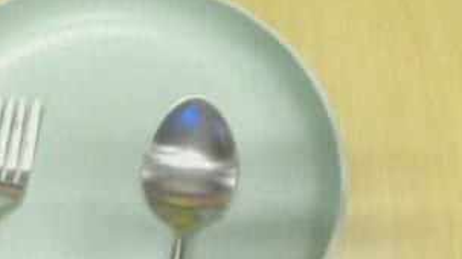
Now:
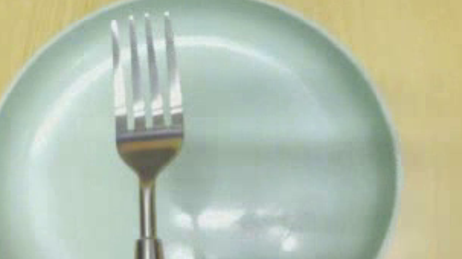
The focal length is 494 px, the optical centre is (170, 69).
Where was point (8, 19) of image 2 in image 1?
out of view
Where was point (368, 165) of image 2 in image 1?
[311, 183]
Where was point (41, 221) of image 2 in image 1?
out of view
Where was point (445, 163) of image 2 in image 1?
[408, 189]
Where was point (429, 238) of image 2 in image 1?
out of view
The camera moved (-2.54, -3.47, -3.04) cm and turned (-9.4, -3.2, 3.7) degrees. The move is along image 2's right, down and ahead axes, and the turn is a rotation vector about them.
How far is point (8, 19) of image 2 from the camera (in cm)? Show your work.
Match in image 1: out of view, so can't triangulate
Depth by eye ≈ 29.8 cm
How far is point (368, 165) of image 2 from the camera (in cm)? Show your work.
Match in image 1: (311, 183)
Lens distortion: too large to triangulate
Depth by eye ≈ 21.4 cm
